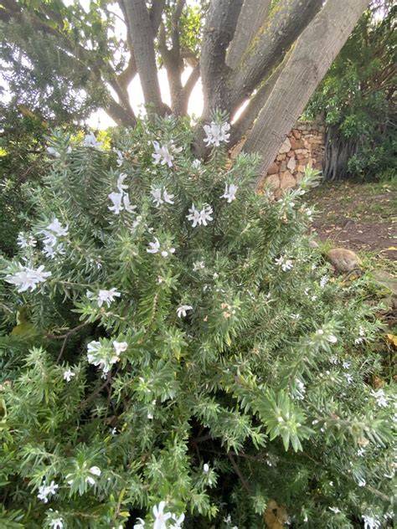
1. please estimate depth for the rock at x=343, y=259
257.9 cm
